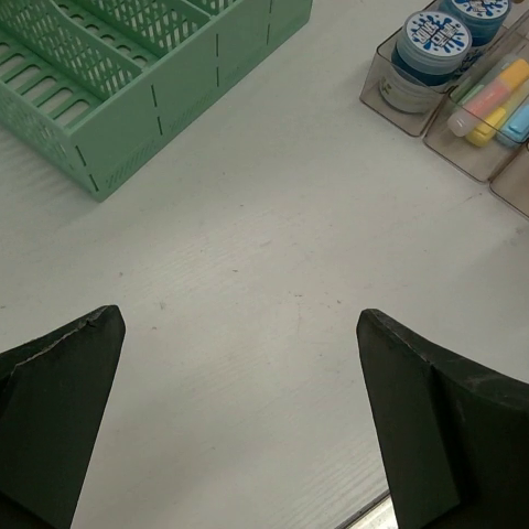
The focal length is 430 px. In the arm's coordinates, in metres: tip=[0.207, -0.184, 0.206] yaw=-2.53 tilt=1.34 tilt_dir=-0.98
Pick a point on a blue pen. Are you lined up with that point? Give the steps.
Blue pen: at (516, 131)
Spot straight below the gripper: (226, 404)
Error right in the picture ≈ 0.275 m
Error up in the picture ≈ 0.259 m
Picture right, in the arm's axes = (cos(yaw), sin(yaw)) = (cos(-2.53), sin(-2.53)) = (-0.819, -0.574)
Picture up, in the arm's axes = (-sin(yaw), cos(yaw)) = (0.574, -0.819)
Move = error right · picture right + error up · picture up = 0.275 · (-0.819, -0.574) + 0.259 · (0.574, -0.819) = (-0.077, -0.370) m
New position = tip + move = (0.207, -0.184) + (-0.077, -0.370) = (0.130, -0.554) m
Length of the move = √((-0.077)² + (-0.370)²) = 0.378 m
Lined up (within 0.02 m)? 0.378 ≥ 0.02, so no
